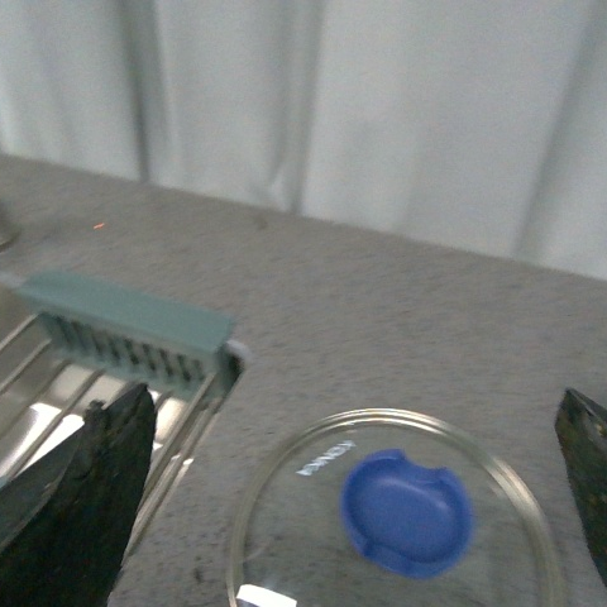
> The lid near (393, 519), relative to the gripper: left side or right side?
right
> Along the gripper's forward direction, how far do the fingertips have left to the green-edged drain rack near (127, 337)? (in millimetres) Number only.
256
> Which way must you shift to be aligned with the green-edged drain rack near (127, 337): left or right?
left
> Along the approach vector, what's the offset from the TCP to the lid near (393, 519)? (in millimetres) Number only.
72
